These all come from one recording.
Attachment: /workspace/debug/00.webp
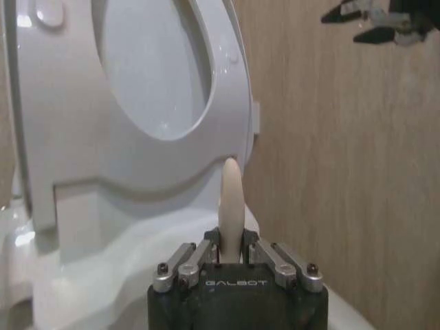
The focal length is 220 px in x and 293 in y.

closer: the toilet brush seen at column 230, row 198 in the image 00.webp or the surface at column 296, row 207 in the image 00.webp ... The toilet brush seen at column 230, row 198 in the image 00.webp
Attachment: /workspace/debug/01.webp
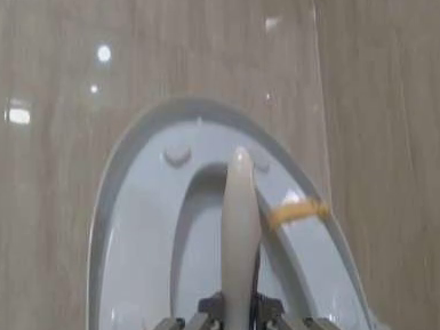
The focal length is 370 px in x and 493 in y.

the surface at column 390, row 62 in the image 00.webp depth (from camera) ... 53.9 centimetres
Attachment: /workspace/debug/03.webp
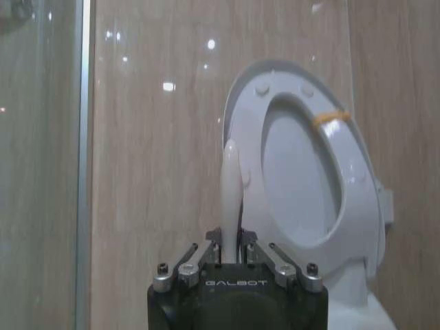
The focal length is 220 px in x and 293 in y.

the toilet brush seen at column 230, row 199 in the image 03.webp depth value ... 20.6 centimetres
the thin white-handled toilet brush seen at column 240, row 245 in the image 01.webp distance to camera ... 20.7 centimetres
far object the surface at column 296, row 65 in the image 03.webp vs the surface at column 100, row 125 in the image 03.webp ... The surface at column 100, row 125 in the image 03.webp
